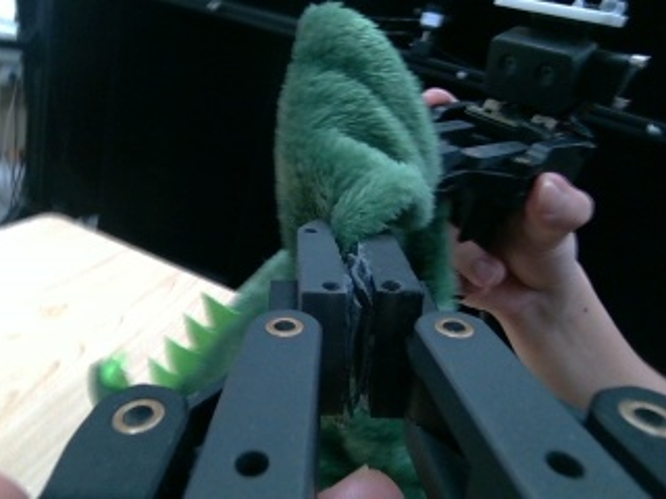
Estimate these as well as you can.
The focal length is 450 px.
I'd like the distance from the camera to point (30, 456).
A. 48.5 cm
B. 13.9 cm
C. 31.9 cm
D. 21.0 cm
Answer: C
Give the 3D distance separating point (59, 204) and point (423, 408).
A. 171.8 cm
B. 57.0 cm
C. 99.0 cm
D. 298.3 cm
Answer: A
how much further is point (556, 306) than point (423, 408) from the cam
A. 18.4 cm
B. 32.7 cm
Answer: A
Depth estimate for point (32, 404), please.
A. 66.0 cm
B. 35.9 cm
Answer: B
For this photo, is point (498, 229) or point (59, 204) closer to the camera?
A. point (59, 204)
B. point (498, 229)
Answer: B
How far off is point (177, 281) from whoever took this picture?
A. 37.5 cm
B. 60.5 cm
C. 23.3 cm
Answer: B
